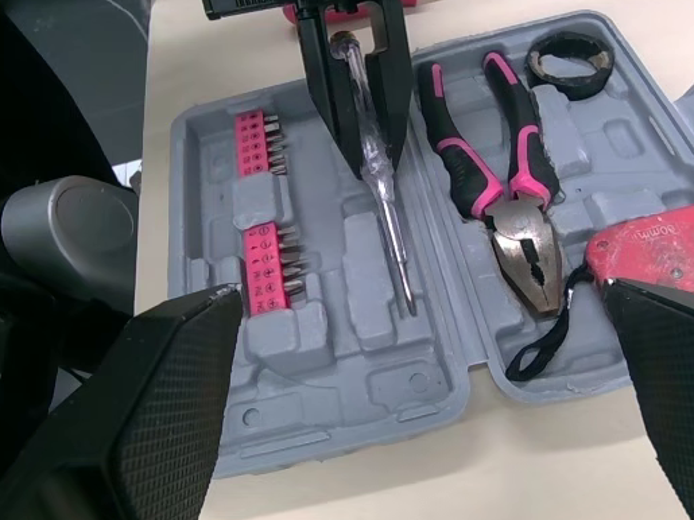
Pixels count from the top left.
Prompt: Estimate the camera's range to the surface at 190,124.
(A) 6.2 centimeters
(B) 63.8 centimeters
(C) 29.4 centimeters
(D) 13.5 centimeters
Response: C

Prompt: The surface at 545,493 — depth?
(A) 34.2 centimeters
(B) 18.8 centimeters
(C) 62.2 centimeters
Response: B

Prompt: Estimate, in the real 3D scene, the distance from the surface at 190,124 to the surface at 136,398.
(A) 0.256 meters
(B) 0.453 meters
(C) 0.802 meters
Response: A

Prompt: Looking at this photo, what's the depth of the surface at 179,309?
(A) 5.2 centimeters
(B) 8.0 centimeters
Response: B

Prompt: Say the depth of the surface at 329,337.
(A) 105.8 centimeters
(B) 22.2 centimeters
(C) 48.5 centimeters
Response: B

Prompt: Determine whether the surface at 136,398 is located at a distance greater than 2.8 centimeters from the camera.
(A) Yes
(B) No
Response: A

